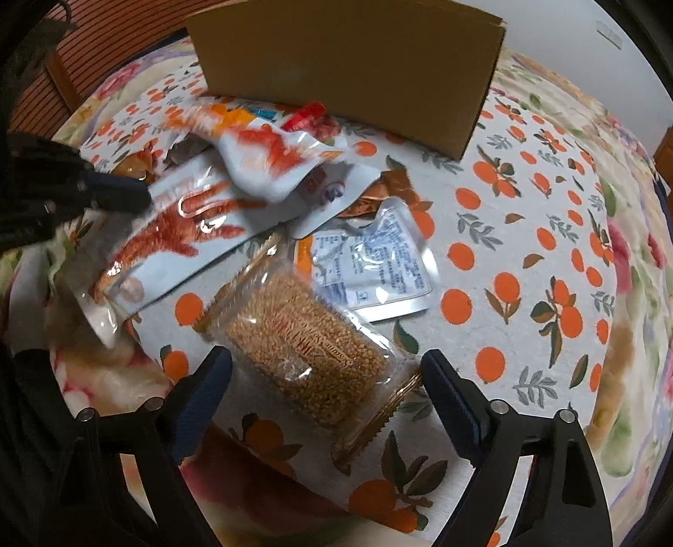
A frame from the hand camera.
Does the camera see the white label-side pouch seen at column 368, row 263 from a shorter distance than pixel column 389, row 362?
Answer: nope
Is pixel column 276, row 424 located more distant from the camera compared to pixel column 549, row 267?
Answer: nope
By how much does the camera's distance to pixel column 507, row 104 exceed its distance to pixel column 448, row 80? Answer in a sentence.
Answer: It's 124 millimetres farther away.
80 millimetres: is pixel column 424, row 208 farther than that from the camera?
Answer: yep
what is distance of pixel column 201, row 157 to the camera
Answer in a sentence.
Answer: It's 153 millimetres away.
